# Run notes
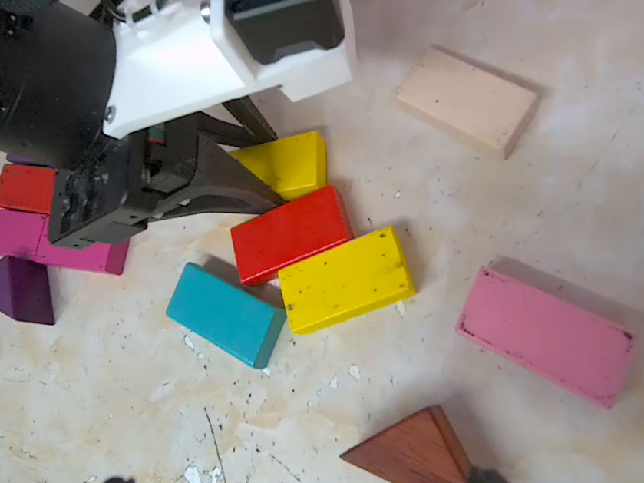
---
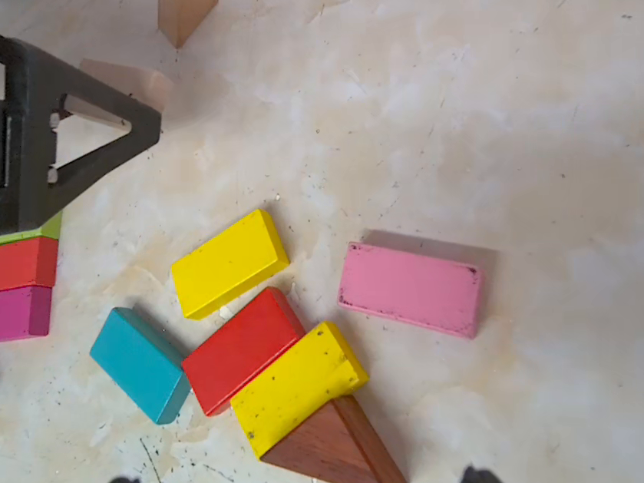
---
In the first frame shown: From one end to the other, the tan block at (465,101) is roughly 0.062 m.
